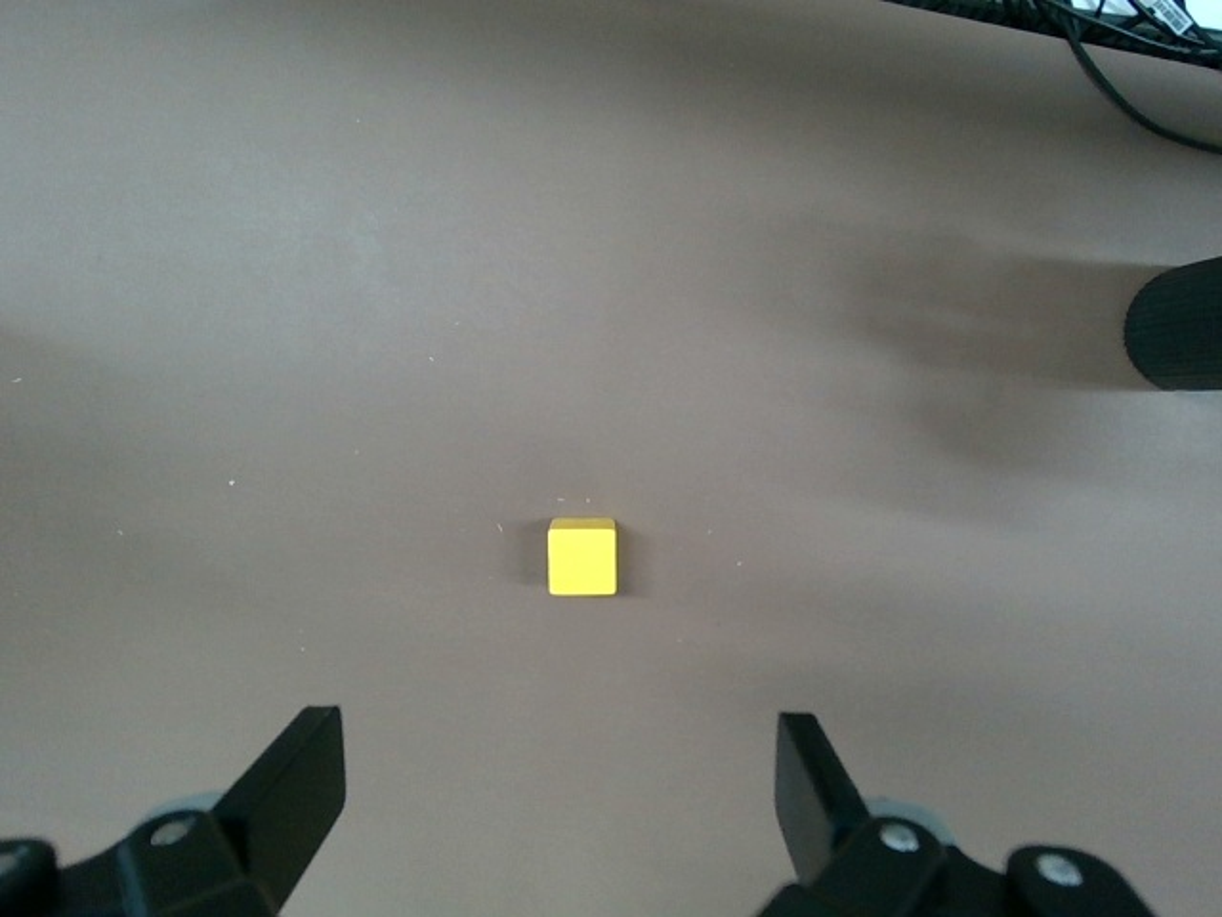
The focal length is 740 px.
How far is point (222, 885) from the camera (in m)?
0.093
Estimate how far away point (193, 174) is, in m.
0.565
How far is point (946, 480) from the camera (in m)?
0.580
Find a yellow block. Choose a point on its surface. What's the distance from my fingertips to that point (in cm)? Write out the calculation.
Where the fingertips would meet: at (567, 730), depth ≈ 16.4 cm
Yellow block: at (579, 543), depth ≈ 54.1 cm
Forward = object depth - fingertip depth = 54.1 - 16.4 = 37.7 cm
Right of the fingertips ≈ -1.6 cm
Down from the fingertips ≈ 0.0 cm
Total distance = √(forward² + right² + down²) = √(37.7² + (-1.6)² + 0.0²) = 37.7 cm
